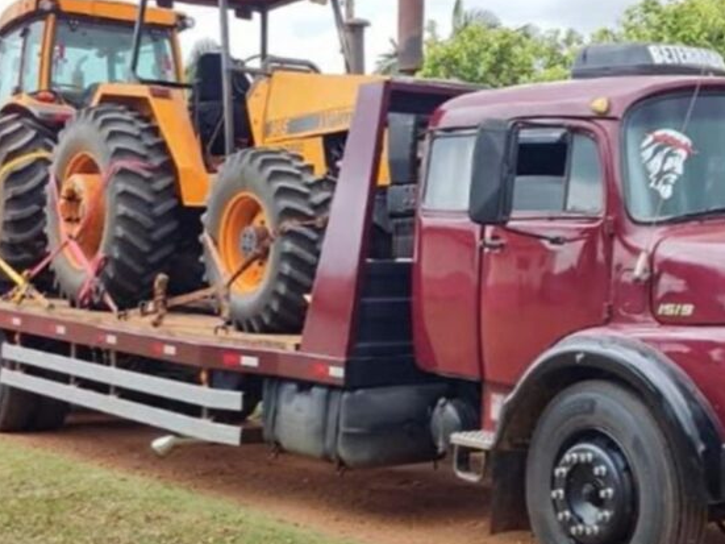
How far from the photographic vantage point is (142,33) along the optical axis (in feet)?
40.8

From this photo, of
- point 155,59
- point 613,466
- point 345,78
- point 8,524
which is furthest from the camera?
point 155,59

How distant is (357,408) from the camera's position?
26.1 feet

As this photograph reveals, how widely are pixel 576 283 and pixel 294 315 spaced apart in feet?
8.00

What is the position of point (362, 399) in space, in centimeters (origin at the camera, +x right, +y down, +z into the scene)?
(0, 72, 798)

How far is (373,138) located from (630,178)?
1928mm

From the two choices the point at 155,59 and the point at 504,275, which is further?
the point at 155,59

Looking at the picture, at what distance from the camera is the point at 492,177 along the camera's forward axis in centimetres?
695

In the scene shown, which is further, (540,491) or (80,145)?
(80,145)

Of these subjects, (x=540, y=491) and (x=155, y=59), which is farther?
(x=155, y=59)

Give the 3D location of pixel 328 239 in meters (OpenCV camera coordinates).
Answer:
(-0.20, -0.19, 8.26)

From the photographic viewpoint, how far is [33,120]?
12438 millimetres

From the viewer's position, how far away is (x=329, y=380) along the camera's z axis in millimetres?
7986

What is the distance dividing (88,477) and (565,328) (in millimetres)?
3745

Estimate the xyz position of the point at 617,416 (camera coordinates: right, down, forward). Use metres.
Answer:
(1.15, 0.65, 6.32)

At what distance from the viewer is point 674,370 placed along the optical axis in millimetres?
6121

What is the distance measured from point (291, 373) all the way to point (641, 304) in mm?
2480

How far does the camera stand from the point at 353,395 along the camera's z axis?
800 centimetres

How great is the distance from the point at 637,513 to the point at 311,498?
130 inches

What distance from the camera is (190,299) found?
10092mm

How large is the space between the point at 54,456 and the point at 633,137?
5437mm

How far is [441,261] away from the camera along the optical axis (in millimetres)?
7689

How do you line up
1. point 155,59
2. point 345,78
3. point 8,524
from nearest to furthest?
1. point 8,524
2. point 345,78
3. point 155,59
